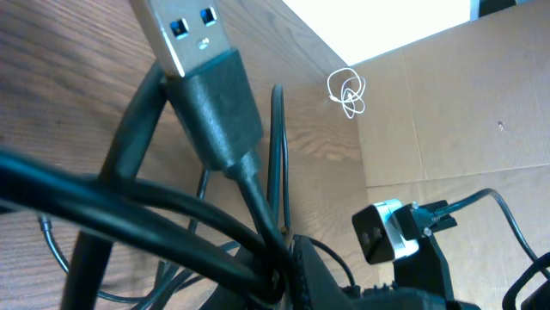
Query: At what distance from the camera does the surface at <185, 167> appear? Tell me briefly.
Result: 32.7 centimeters from the camera.
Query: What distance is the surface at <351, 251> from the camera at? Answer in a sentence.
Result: That's 69.9 centimeters.
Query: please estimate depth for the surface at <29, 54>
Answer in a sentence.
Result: It's roughly 22.1 centimeters from the lens.
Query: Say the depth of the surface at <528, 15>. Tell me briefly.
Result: Around 69.7 centimeters.
